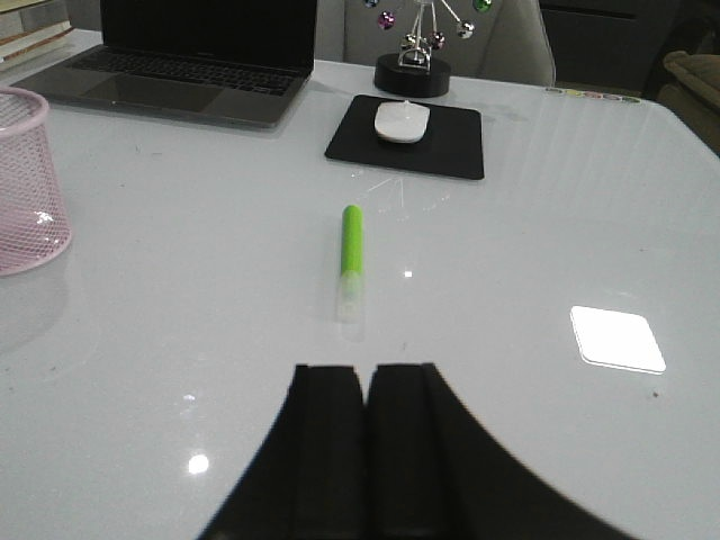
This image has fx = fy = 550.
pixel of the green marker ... (352,254)
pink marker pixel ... Not in this picture
